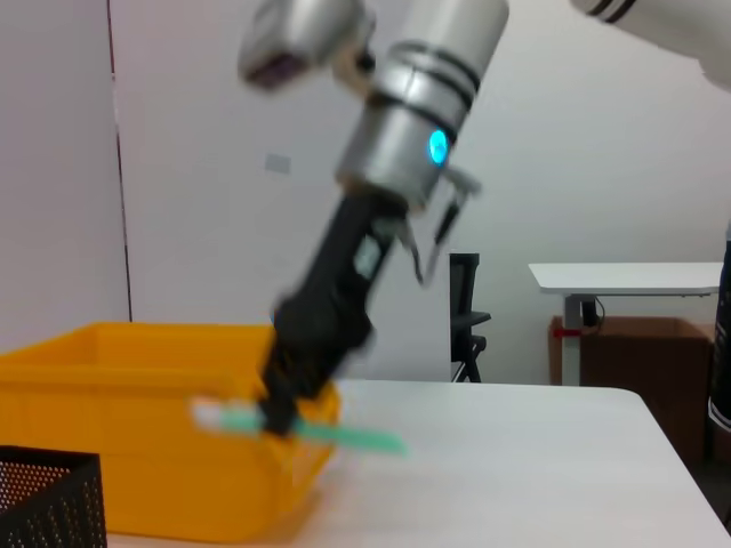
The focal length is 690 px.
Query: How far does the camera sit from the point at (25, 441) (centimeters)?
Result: 46.6 cm
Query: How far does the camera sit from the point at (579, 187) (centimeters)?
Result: 258.0 cm
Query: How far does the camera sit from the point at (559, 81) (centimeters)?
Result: 254.2 cm
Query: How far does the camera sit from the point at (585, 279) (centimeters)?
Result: 208.5 cm
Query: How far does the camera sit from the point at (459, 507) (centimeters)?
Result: 49.0 cm
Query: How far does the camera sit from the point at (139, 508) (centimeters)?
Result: 45.7 cm
